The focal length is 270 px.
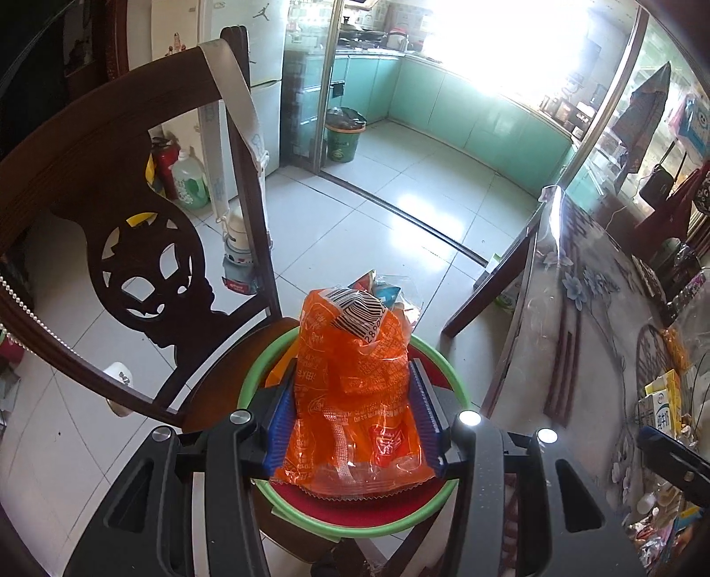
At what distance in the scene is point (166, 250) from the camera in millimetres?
315

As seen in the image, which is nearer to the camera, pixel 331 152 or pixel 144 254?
pixel 144 254

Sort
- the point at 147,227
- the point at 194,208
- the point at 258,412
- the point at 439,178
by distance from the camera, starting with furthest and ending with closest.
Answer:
the point at 439,178 > the point at 194,208 > the point at 147,227 > the point at 258,412

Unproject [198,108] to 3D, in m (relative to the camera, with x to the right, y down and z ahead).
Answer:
(-0.200, -0.243, 0.240)

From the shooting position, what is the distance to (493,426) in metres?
0.069

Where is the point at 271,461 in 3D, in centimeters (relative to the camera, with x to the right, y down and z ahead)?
(-2.5, 4.7, 6.7)

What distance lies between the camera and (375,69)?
1.611 m

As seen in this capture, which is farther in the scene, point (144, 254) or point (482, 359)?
point (482, 359)

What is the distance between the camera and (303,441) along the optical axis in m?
0.099

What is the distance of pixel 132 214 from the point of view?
0.221 meters

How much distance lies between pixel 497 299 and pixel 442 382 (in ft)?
3.573

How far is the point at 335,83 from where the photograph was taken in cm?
142.4

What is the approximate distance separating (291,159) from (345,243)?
800 mm

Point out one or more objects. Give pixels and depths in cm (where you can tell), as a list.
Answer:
- orange wrapper (355, 391): 10.1 cm
- floor (400, 200): 155.2 cm
- chair (111, 231)

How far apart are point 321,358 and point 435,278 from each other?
4.029 ft

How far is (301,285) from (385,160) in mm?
1249

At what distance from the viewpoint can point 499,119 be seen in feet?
5.752

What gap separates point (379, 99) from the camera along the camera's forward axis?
1.991 meters
